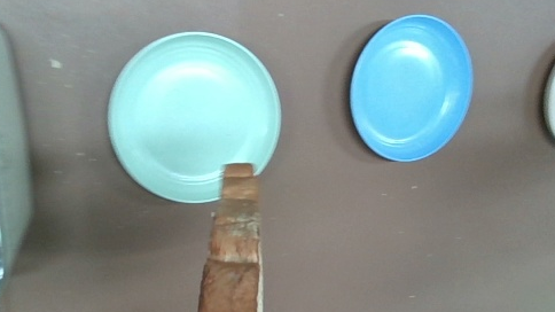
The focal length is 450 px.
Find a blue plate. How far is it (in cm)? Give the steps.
Position in the image: (411, 86)
Edge pixels: (411, 15), (411, 161)
Size in the image = 161 - 15 = 146 px
Physical size ≈ 19.9 cm
Depth = focal length × physical size / size in the image = 450 × 19.9 / 146 = 61.3 cm
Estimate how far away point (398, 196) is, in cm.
67.4
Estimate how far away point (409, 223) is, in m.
0.696
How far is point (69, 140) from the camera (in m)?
0.498
